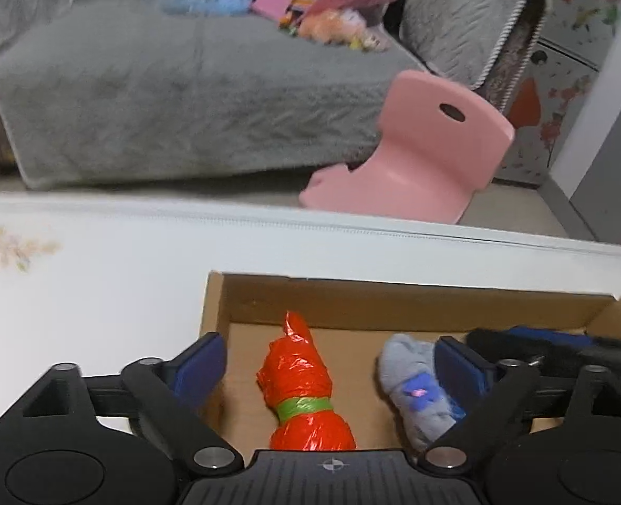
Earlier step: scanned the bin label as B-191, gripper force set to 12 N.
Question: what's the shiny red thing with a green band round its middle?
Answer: a tied red plastic bundle

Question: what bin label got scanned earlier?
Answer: The scanned bin label was B-191.

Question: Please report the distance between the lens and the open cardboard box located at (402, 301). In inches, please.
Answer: Maybe 9.2 inches.

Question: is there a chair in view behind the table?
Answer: Yes, there's a chair behind the table.

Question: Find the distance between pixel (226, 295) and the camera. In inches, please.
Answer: Somewhere near 8.7 inches.

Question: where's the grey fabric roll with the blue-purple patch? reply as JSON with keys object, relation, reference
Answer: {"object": "grey fabric roll", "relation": "in", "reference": "cardboard box"}

